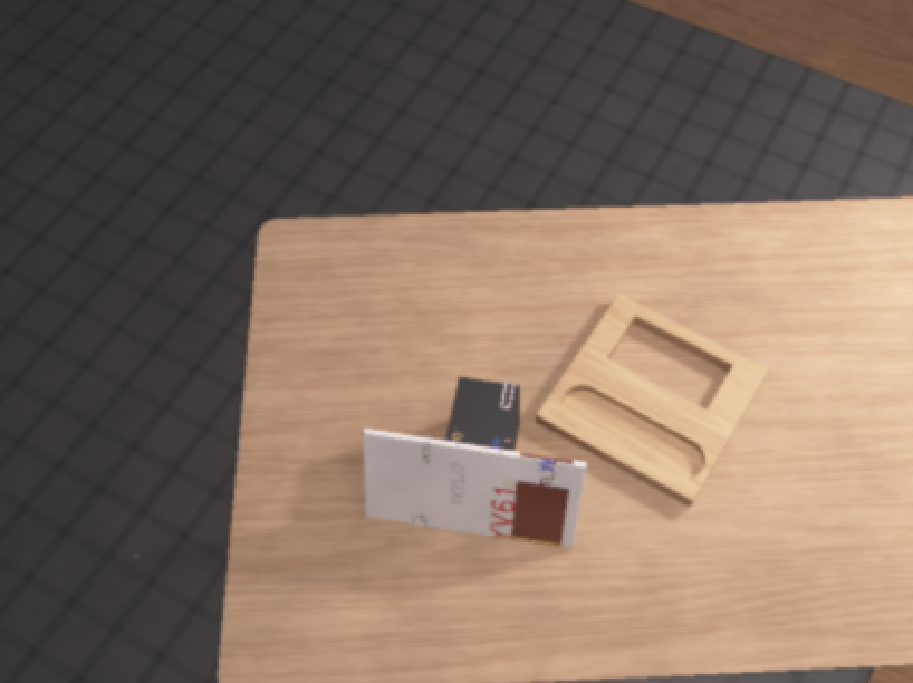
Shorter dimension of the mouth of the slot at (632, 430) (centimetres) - 3.1 centimetres
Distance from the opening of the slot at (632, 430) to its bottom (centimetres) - 0.8 centimetres
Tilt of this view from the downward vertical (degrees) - 31°
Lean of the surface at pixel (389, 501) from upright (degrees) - 24°
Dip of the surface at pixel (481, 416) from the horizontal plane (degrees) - 0°
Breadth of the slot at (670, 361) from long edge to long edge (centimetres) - 4.3 centimetres
